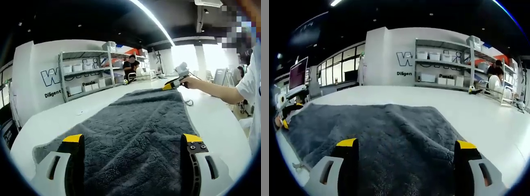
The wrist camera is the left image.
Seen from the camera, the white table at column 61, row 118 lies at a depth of 0.31 m.
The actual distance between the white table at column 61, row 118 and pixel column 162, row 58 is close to 7.02 m.
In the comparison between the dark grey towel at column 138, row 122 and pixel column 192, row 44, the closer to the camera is the dark grey towel at column 138, row 122.
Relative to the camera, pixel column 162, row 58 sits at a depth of 5.97 m.
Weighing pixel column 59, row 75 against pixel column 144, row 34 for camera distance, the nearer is pixel column 59, row 75.
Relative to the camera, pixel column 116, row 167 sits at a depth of 0.09 m.
